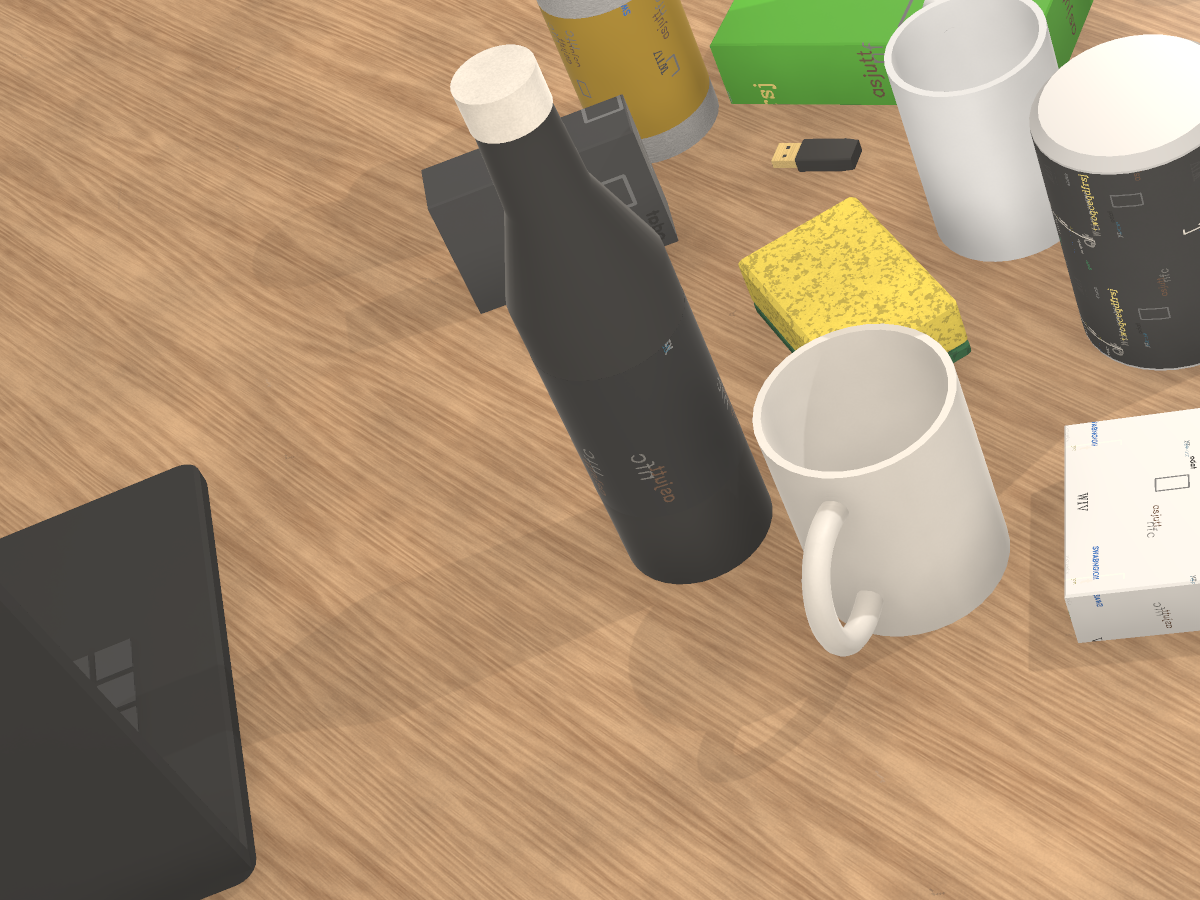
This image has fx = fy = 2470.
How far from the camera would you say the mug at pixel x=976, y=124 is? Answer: 37.9 in
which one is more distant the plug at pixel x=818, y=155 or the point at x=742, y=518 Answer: the plug at pixel x=818, y=155
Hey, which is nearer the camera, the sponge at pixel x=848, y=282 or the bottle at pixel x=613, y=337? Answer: the bottle
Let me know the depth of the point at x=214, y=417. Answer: 43.8 in
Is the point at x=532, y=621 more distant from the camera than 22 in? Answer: yep
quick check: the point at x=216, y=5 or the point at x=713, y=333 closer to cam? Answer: the point at x=713, y=333
